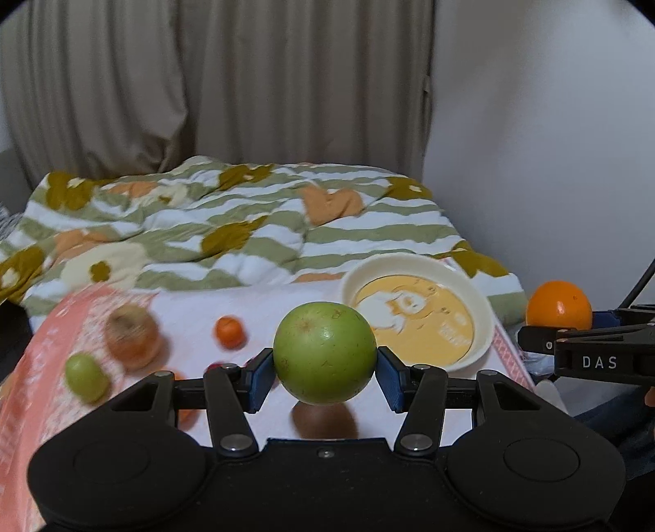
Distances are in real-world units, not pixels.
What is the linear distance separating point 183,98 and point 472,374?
1356mm

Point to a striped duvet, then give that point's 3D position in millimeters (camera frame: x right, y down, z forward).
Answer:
(246, 229), at (-225, -156, 827)

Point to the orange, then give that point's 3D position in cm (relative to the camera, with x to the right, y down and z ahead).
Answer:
(559, 305), at (15.8, 1.4, 16.4)

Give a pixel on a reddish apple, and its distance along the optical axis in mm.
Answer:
[131, 336], 269 mm

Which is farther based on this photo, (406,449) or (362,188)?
(362,188)

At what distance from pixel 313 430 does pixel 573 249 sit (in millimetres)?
778

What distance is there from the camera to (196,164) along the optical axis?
1.17m

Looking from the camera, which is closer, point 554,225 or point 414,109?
point 554,225

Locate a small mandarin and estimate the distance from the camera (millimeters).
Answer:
[230,332], 325 millimeters

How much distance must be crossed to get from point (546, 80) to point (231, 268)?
3.253ft

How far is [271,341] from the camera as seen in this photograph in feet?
1.14

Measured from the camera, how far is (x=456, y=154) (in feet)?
3.53

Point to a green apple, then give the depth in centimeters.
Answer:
(324,352), 12.4 centimeters

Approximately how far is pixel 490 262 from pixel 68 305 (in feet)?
2.71

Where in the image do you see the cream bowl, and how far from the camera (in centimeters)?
[483, 311], 36.3 centimeters

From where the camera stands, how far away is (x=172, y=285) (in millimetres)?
667

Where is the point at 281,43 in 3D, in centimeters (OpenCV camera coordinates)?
(-19.7, -104.8, 100.9)

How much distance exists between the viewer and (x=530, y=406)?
0.07 m

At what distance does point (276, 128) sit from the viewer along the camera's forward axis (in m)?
1.29

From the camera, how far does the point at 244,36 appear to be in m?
0.95

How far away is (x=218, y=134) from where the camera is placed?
1.25m

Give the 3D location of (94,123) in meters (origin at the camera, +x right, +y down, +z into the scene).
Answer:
(-1.051, -0.733, 0.933)

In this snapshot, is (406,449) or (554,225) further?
(554,225)
